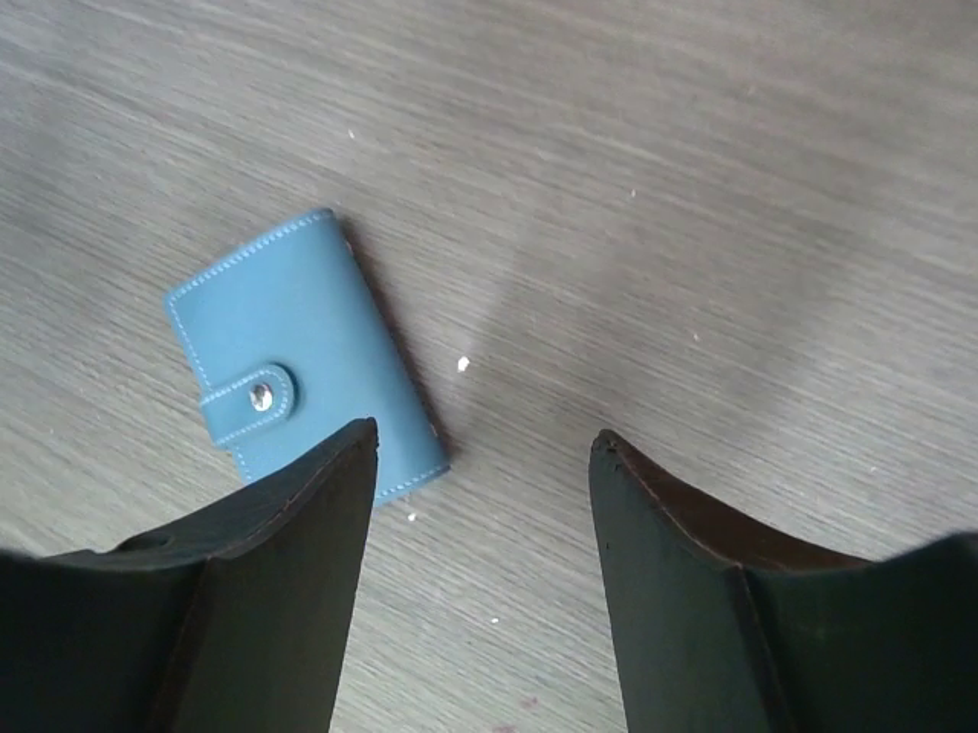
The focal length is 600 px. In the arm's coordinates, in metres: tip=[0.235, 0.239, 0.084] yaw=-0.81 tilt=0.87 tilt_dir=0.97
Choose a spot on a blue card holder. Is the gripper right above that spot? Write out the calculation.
Blue card holder: pixel (291, 350)
Where the gripper would land: (529, 411)
Gap right in the picture ~ -0.080 m
Gap up in the picture ~ 0.021 m
Picture right, in the arm's axes = (cos(yaw), sin(yaw)) = (cos(-0.81), sin(-0.81)) = (0.689, -0.724)
Picture up, in the arm's axes = (-sin(yaw), cos(yaw)) = (0.724, 0.689)
Move = gap right * picture right + gap up * picture up = -0.080 * (0.689, -0.724) + 0.021 * (0.724, 0.689) = (-0.040, 0.072) m
Target = tip + move = (0.235, 0.239) + (-0.040, 0.072) = (0.195, 0.311) m
Distance to move = sqrt((-0.040)**2 + 0.072**2) = 0.082 m
Lined up (within 0.02 m)? 0.082 >= 0.02, so no
